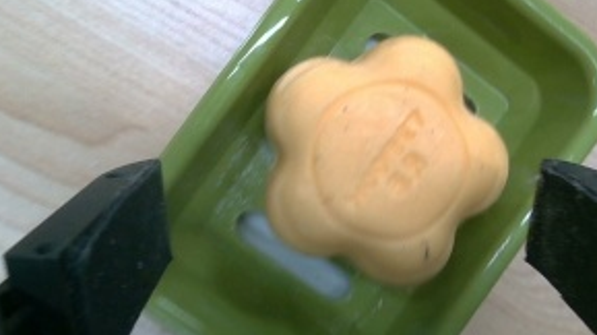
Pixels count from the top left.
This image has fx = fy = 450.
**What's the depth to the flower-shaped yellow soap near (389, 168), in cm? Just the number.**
10.7

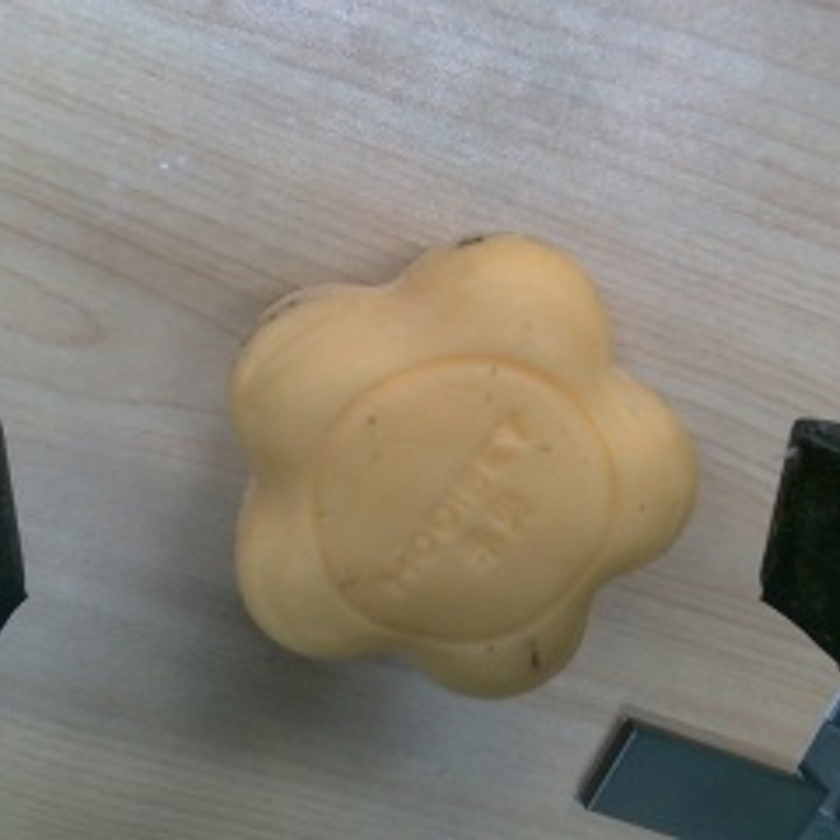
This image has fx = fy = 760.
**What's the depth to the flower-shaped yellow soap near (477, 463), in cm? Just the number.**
9.3

